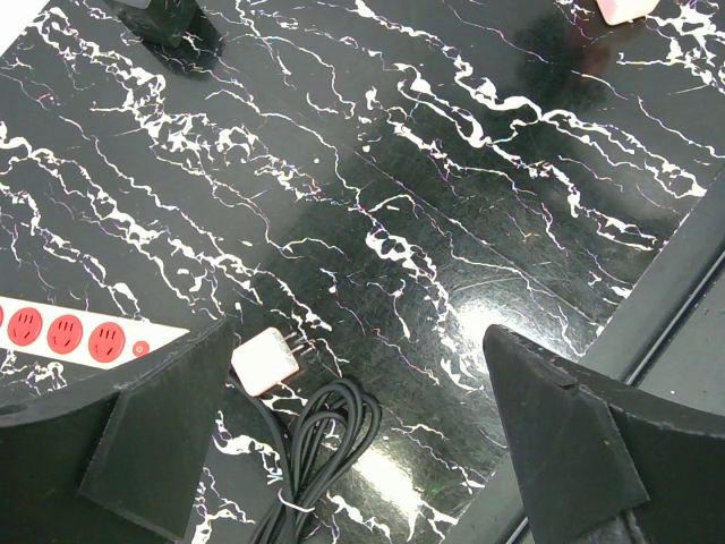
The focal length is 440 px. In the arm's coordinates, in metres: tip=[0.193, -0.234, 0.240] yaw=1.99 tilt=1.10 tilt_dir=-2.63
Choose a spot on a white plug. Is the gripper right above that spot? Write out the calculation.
White plug: at (267, 360)
Spot straight below the gripper: (406, 360)
Error right in the image ≈ -0.113 m
Error up in the image ≈ -0.002 m
Image right, in the arm's axes = (cos(yaw), sin(yaw)) = (cos(1.99), sin(1.99)) = (-0.407, 0.913)
Image up, in the arm's axes = (-sin(yaw), cos(yaw)) = (-0.913, -0.407)
Move = error right × image right + error up × image up = -0.113 × (-0.407, 0.913) + (-0.002) × (-0.913, -0.407) = (0.048, -0.102) m
Target = tip + move = (0.193, -0.234) + (0.048, -0.102) = (0.241, -0.336) m
Length of the move = √(0.048² + (-0.102)²) = 0.113 m
Lined up (within 0.02 m)? 0.113 ≥ 0.02, so no
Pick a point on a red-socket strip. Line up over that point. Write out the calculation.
Red-socket strip: at (69, 332)
Spot straight below the gripper: (406, 360)
Error right in the image ≈ -0.302 m
Error up in the image ≈ 0.021 m
Image right, in the arm's axes = (cos(yaw), sin(yaw)) = (cos(1.99), sin(1.99)) = (-0.407, 0.913)
Image up, in the arm's axes = (-sin(yaw), cos(yaw)) = (-0.913, -0.407)
Move = error right × image right + error up × image up = -0.302 × (-0.407, 0.913) + 0.021 × (-0.913, -0.407) = (0.104, -0.284) m
Target = tip + move = (0.193, -0.234) + (0.104, -0.284) = (0.297, -0.518) m
Length of the move = √(0.104² + (-0.284)²) = 0.302 m
Lined up to begin with (within 0.02 m)? 0.302 ≥ 0.02, so no
